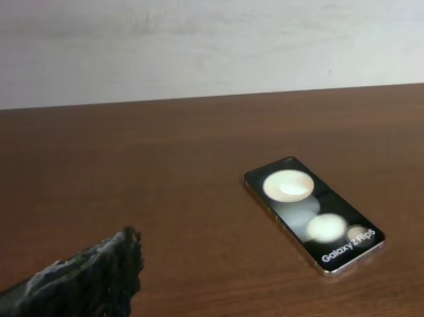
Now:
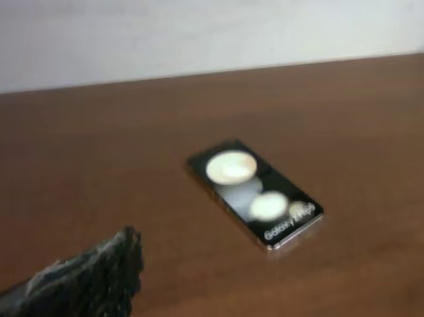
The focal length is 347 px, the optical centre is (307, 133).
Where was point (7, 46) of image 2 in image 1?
[93, 62]
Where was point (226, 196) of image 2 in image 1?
[282, 214]
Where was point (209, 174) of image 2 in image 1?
[265, 191]
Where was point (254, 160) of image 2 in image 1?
[311, 179]
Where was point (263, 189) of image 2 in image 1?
[321, 210]
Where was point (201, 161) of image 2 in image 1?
[259, 177]
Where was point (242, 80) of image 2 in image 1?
[300, 101]
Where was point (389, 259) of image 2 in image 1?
out of view
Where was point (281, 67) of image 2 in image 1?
[339, 90]
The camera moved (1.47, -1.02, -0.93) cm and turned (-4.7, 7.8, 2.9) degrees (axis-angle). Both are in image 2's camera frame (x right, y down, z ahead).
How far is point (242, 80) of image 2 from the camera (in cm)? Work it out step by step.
Same point in image 1: (300, 101)
Lens distortion: small
Without the rotation = (300, 101) rotated by (4.7, -7.8, -2.9) degrees = (250, 73)
Parallax in x = 250 - 242 = 8 px, too small to triangulate
Depth ~ 58.8 cm
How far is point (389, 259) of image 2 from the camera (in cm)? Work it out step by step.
Same point in image 1: out of view, so can't triangulate
Depth ~ 30.3 cm
